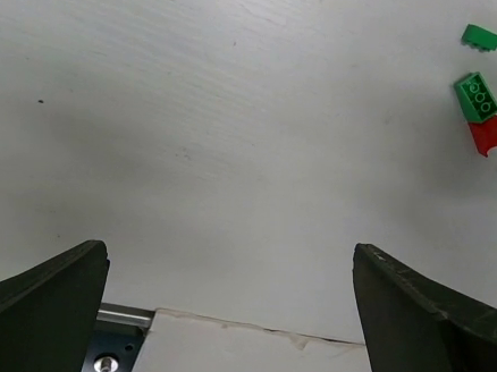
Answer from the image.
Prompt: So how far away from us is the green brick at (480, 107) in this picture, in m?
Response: 0.306 m

